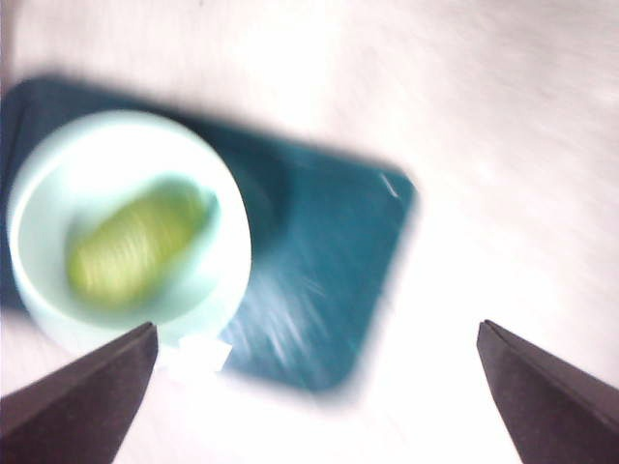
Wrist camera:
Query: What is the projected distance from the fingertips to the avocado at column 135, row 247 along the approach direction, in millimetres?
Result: 105 millimetres from the fingertips.
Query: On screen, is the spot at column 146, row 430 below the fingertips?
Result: Yes.
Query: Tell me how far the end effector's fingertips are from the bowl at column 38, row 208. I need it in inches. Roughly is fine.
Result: The gap is 7 inches.
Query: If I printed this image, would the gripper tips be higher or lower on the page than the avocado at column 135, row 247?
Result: The gripper tips are lower in the image.
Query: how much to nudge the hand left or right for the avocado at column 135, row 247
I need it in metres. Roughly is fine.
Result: From here, 0.09 metres left.
